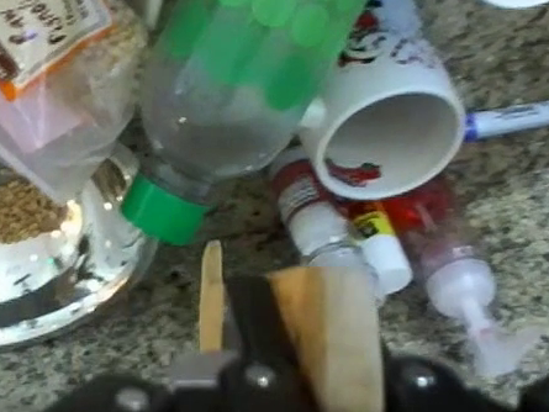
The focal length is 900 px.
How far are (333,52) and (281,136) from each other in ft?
0.162

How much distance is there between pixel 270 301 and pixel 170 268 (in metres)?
0.550

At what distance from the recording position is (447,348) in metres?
0.660

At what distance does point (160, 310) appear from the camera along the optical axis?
67.5cm

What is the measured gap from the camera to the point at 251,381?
0.126 meters

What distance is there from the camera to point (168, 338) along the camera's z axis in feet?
2.164

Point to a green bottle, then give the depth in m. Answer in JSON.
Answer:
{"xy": [248, 27], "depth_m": 0.438}

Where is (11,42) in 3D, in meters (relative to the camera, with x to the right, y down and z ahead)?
(-0.125, -0.078, 0.419)

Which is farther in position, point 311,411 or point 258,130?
point 258,130

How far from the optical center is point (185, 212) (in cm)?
49.5

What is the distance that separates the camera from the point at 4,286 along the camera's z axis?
2.067 feet

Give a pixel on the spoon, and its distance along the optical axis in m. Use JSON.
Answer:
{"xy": [341, 349], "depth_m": 0.137}

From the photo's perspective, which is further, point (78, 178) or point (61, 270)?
point (61, 270)

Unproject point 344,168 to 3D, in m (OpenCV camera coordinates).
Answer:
(0.041, -0.023, 0.578)

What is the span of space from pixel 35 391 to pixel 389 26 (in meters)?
0.344

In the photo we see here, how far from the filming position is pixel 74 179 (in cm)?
40.3

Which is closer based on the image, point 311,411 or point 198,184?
point 311,411

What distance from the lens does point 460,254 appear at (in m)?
0.642
